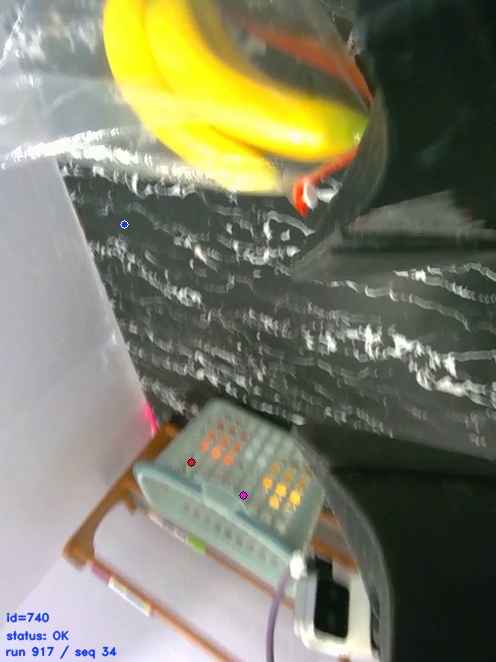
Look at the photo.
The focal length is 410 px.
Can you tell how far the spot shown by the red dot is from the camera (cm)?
Depth: 60 centimeters.

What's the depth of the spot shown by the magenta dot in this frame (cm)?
Somewhere near 56 centimeters.

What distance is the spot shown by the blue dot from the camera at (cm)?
Depth: 52 centimeters.

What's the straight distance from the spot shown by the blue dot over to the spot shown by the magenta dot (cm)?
Around 40 centimeters, point to point.

